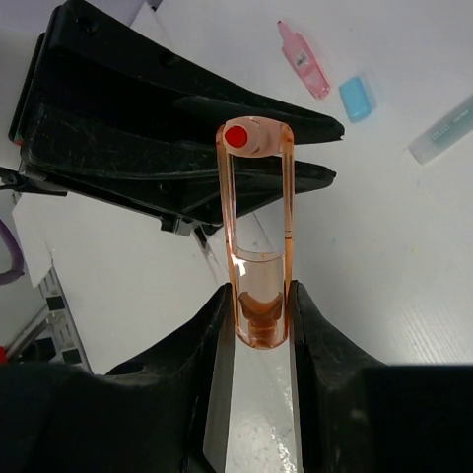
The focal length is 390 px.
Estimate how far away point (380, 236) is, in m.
0.393
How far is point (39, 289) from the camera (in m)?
0.791
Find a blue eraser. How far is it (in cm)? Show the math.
Location: (353, 94)
Edge pixels: (348, 80), (363, 118)
Size in the image = sqrt((363 - 348)^2 + (118 - 80)^2) = 41 px
Physical size: about 4.2 cm
Depth = focal length * physical size / size in the image = 390 * 4.2 / 41 = 40.0 cm
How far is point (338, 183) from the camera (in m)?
0.418
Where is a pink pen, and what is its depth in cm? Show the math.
Location: (297, 49)
Edge pixels: (292, 65), (312, 52)
Size in the image = sqrt((312 - 292)^2 + (65 - 52)^2) = 24 px
Physical size: about 2.6 cm
Depth = focal length * physical size / size in the image = 390 * 2.6 / 24 = 42.2 cm
